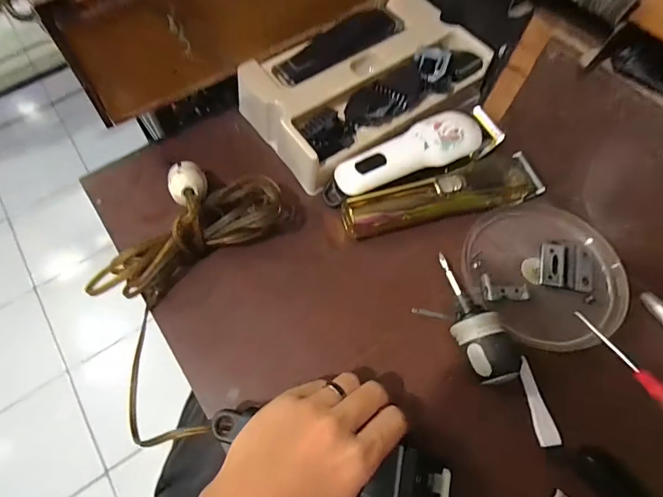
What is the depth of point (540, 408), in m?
0.30
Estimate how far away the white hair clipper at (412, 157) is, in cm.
37.4
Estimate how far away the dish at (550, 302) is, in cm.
34.3
